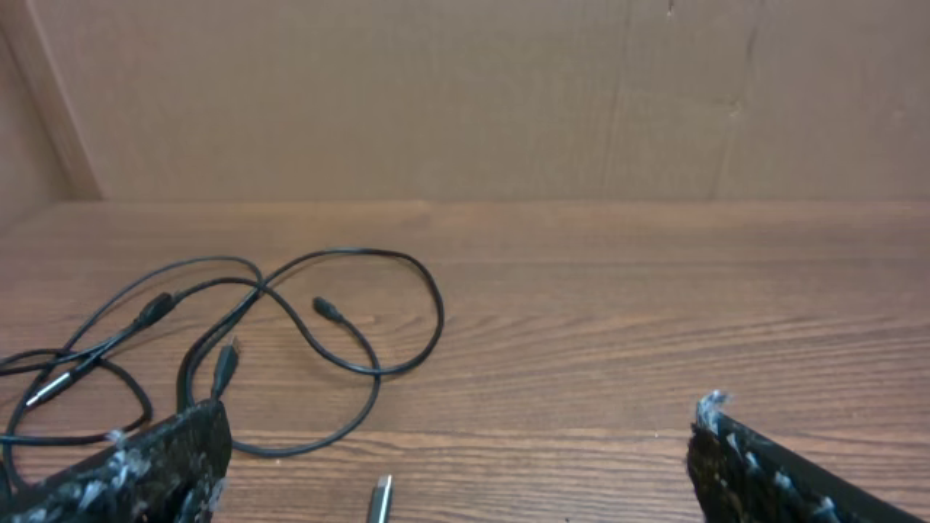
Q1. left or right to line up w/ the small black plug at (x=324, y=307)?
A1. Left

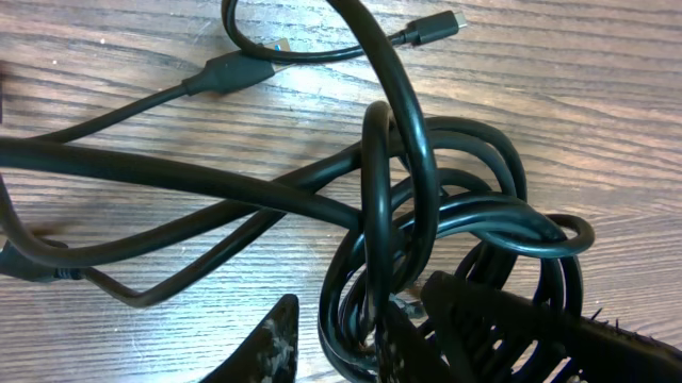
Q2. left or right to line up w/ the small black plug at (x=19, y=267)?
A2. Left

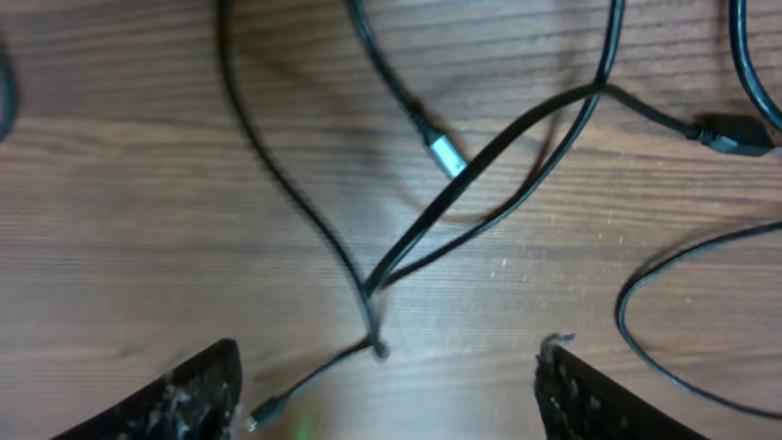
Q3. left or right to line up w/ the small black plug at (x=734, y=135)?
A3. Right

